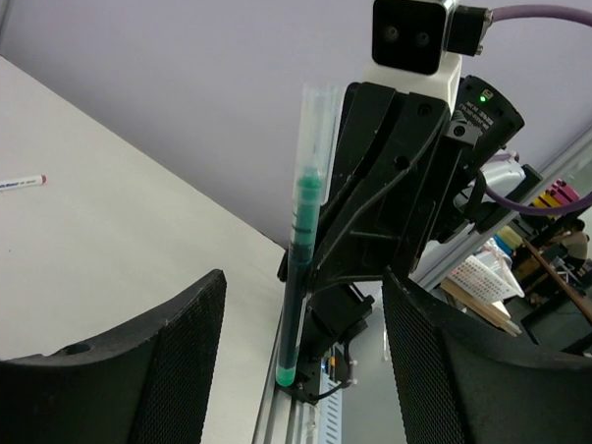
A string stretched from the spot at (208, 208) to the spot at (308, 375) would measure 37.4 cm.
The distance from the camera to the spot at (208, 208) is 76.3 cm.
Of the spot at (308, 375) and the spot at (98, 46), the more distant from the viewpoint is the spot at (98, 46).
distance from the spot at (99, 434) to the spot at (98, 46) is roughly 85.8 cm
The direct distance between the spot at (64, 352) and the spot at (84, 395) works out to 2.1 cm.
